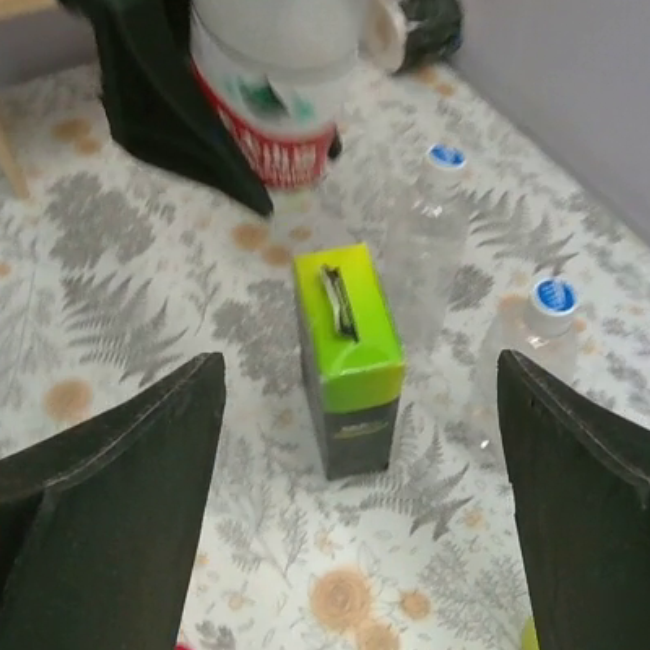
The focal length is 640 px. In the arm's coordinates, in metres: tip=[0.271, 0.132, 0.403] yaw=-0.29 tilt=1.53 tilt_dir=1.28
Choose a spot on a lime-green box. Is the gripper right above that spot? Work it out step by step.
Lime-green box: at (353, 363)
Spot straight below the gripper: (337, 644)
Error right in the picture ≈ 0.004 m
Error up in the picture ≈ 0.123 m
Picture right, in the arm's axes = (cos(yaw), sin(yaw)) = (cos(-0.29), sin(-0.29)) = (0.958, -0.286)
Picture up, in the arm's axes = (-sin(yaw), cos(yaw)) = (0.286, 0.958)
Move = error right · picture right + error up · picture up = 0.004 · (0.958, -0.286) + 0.123 · (0.286, 0.958) = (0.039, 0.117) m
Goal = tip + move = (0.271, 0.132) + (0.039, 0.117) = (0.310, 0.249) m
Length of the move = √(0.039² + 0.117²) = 0.123 m
Lined up (within 0.02 m)? 0.123 ≥ 0.02, so no
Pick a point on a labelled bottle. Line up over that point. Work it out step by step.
Labelled bottle: at (428, 221)
Spot straight below the gripper: (337, 644)
Error right in the picture ≈ 0.058 m
Error up in the picture ≈ 0.251 m
Picture right, in the arm's axes = (cos(yaw), sin(yaw)) = (cos(-0.29), sin(-0.29)) = (0.958, -0.286)
Picture up, in the arm's axes = (-sin(yaw), cos(yaw)) = (0.286, 0.958)
Move = error right · picture right + error up · picture up = 0.058 · (0.958, -0.286) + 0.251 · (0.286, 0.958) = (0.127, 0.224) m
Goal = tip + move = (0.271, 0.132) + (0.127, 0.224) = (0.398, 0.356) m
Length of the move = √(0.127² + 0.224²) = 0.257 m
Lined up before moving (within 0.02 m)? 0.257 ≥ 0.02, so no
